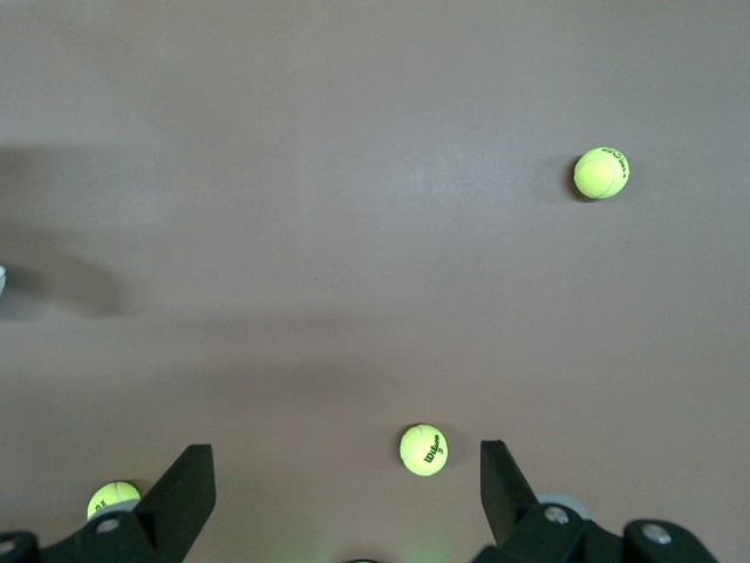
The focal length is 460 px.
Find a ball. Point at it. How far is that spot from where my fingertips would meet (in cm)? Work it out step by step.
Where the fingertips would meet: pixel (347, 448), depth ≈ 16.4 cm
Ball: pixel (423, 450), depth ≈ 62.5 cm
Ahead = object depth − fingertip depth = 62.5 − 16.4 = 46.1 cm
Right of the fingertips ≈ 7.4 cm
Down from the fingertips ≈ 17.2 cm
Straight-line distance = √(ahead² + right² + down²) = √(46.1² + 7.4² + 17.2²) = 49.8 cm
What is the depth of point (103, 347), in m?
0.672
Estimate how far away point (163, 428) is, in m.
0.686
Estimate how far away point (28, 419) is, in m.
0.685
